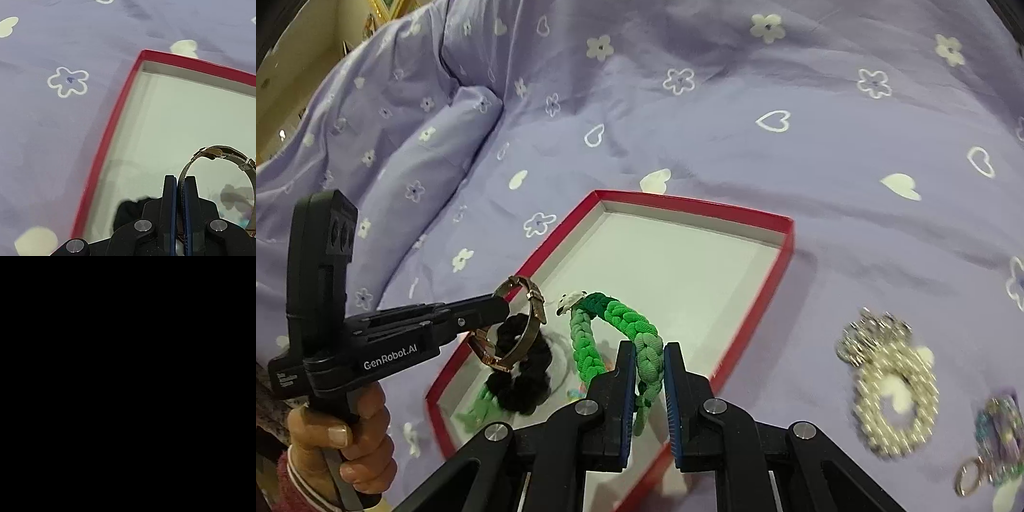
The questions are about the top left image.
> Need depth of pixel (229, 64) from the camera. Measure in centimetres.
About 24.1 centimetres
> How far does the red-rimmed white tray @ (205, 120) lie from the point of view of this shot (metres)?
About 0.205 metres
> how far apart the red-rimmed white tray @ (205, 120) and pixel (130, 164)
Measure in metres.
About 0.086 metres
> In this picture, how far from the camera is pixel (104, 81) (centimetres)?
About 21.6 centimetres
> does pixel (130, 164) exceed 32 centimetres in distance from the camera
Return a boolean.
False
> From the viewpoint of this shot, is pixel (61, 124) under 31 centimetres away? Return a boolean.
True
